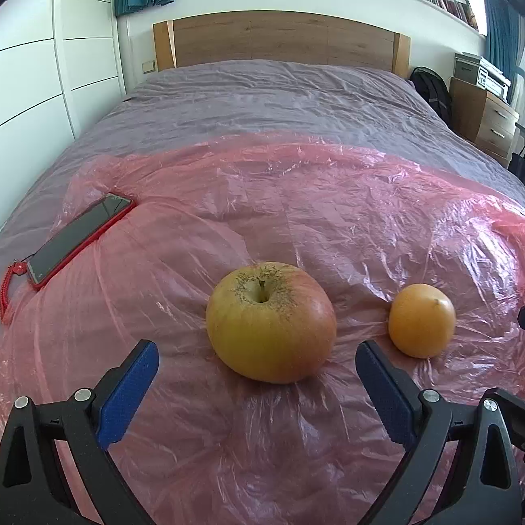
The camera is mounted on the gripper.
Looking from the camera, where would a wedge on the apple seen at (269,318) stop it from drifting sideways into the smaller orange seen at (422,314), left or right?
Right.
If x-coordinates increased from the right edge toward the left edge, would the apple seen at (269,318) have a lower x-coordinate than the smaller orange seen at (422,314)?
No.
